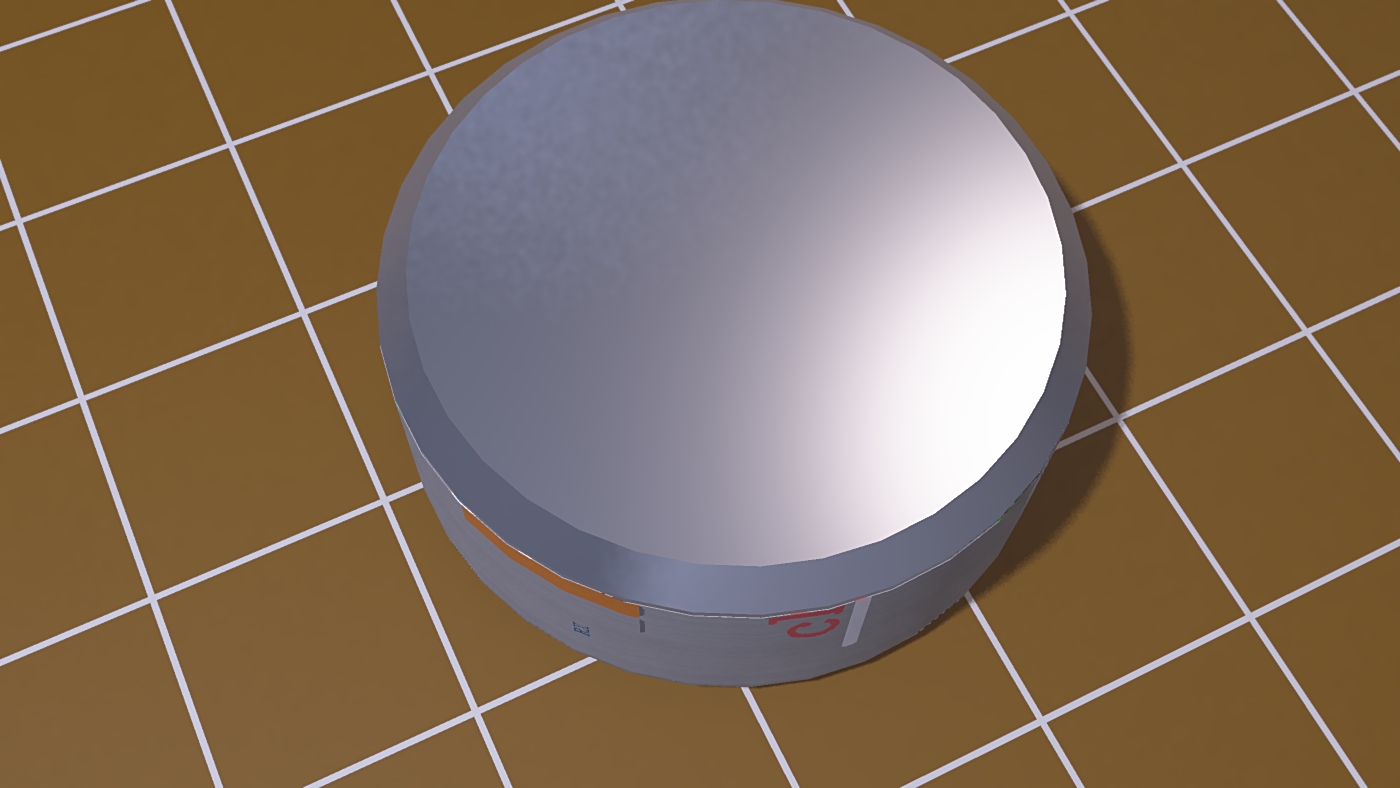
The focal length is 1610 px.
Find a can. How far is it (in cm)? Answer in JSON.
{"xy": [731, 336], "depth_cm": 18.4}
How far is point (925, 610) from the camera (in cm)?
19.2
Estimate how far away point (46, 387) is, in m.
0.218
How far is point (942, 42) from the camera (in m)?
0.248
